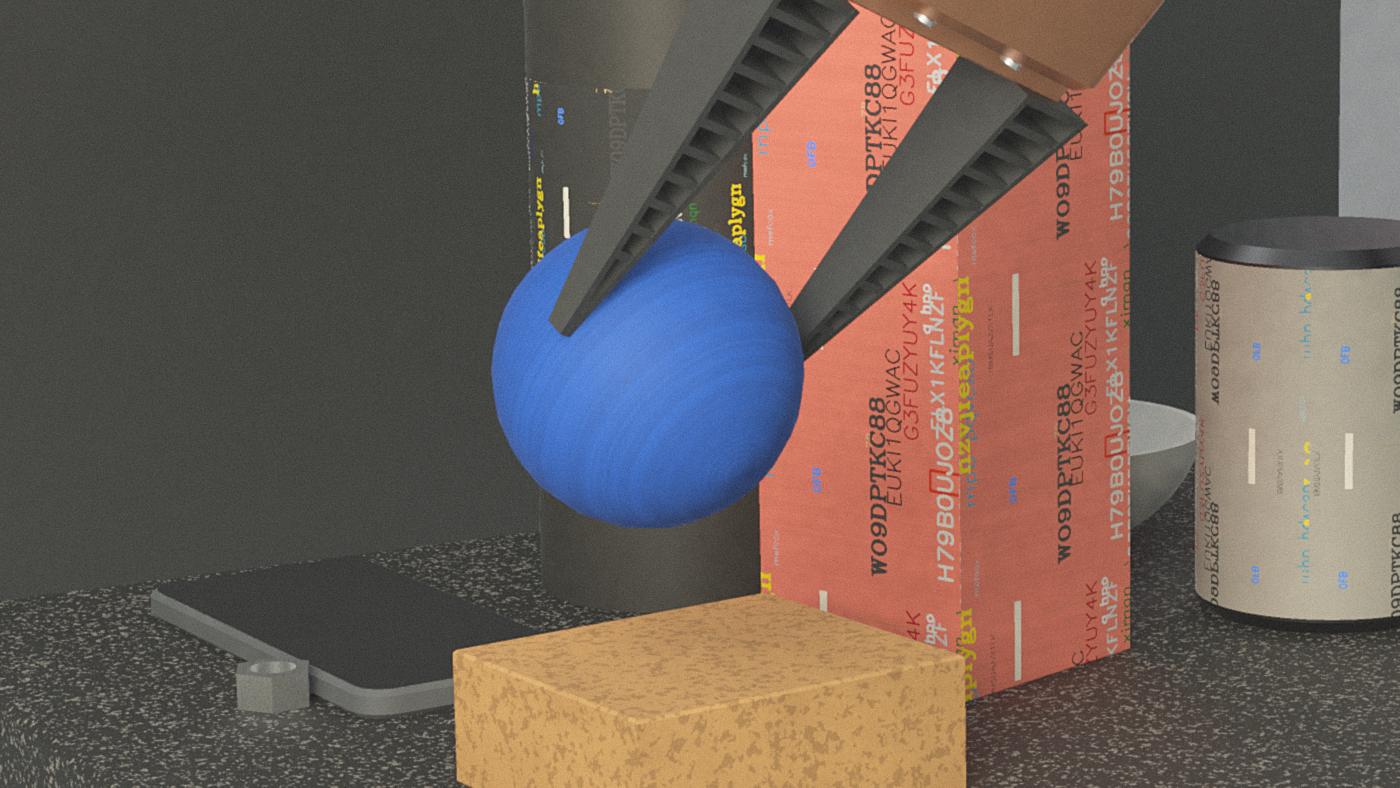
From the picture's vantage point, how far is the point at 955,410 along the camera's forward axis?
3.342ft

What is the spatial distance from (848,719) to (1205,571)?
219 mm

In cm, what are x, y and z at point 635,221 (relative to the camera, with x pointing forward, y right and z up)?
(78.2, -1.3, 3.5)

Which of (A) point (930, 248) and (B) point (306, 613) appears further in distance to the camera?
(B) point (306, 613)

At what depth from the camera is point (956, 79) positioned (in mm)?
836

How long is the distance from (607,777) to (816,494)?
168 millimetres

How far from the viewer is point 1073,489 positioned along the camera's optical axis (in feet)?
3.470

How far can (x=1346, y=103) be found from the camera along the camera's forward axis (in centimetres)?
354.1

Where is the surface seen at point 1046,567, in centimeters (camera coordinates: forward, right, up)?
(105.3, 9.4, -4.7)

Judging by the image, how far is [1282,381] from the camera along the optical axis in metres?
1.086

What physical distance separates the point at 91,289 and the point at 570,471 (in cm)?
59.7

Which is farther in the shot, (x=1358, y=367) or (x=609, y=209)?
(x=1358, y=367)

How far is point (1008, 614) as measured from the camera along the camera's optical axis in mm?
1043

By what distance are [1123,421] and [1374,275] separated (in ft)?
0.267

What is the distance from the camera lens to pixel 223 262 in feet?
4.563

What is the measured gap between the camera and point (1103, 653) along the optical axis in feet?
3.531

